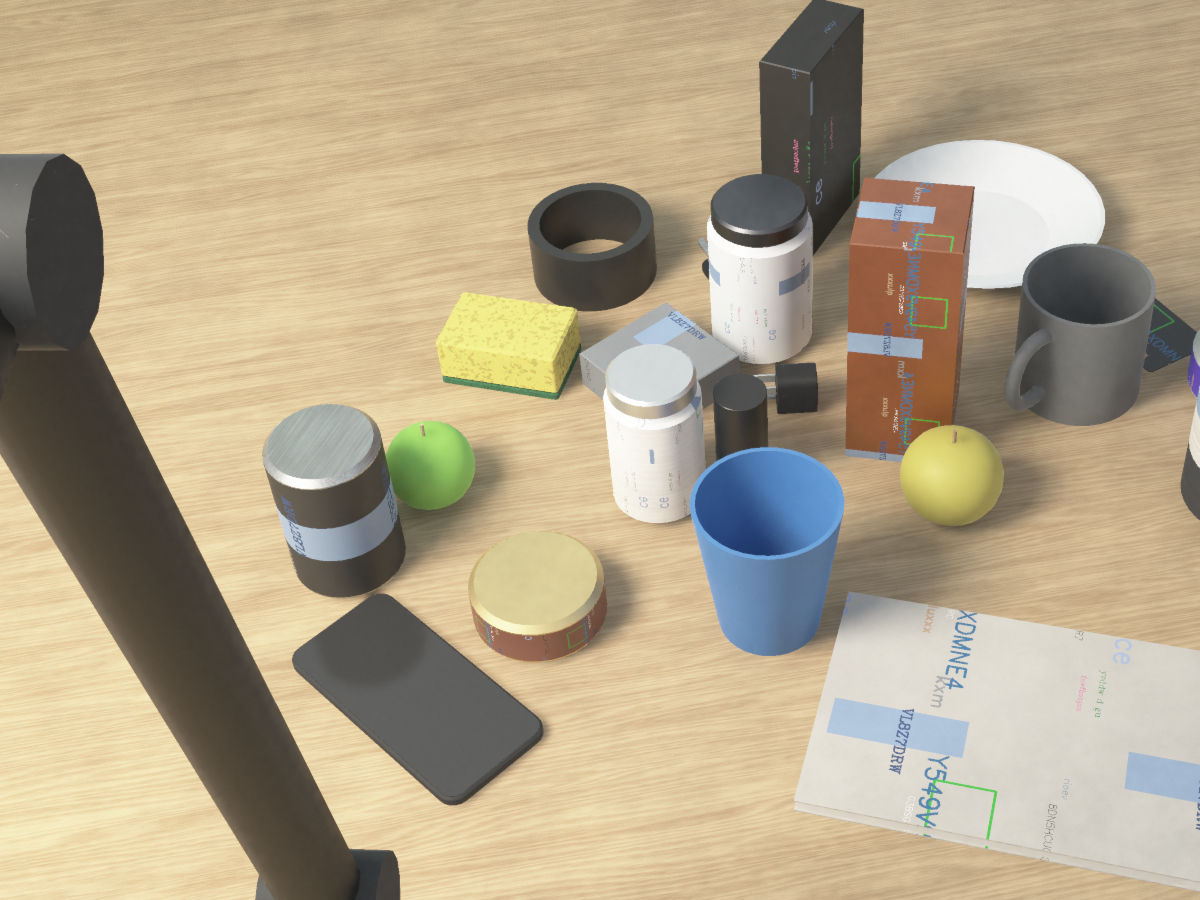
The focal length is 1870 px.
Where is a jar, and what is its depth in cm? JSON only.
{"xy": [654, 431], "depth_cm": 116.7}
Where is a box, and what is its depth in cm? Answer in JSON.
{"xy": [905, 313], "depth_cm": 116.3}
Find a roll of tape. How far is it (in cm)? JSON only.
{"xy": [592, 222], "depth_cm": 143.8}
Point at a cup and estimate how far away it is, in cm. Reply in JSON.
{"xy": [768, 522], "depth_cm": 116.1}
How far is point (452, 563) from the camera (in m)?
1.223
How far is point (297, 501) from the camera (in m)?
1.144
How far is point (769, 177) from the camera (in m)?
1.288
